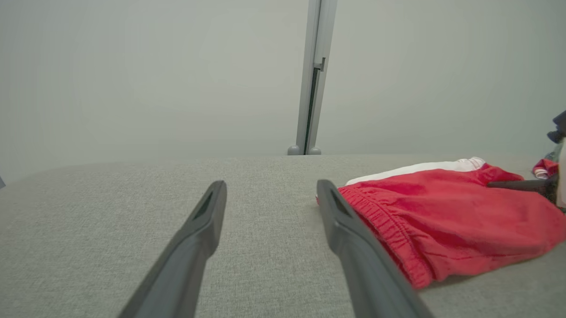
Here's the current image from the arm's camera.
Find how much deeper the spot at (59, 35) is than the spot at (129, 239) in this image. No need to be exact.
304 mm
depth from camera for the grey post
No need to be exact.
662 mm
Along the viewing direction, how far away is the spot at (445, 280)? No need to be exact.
192 mm
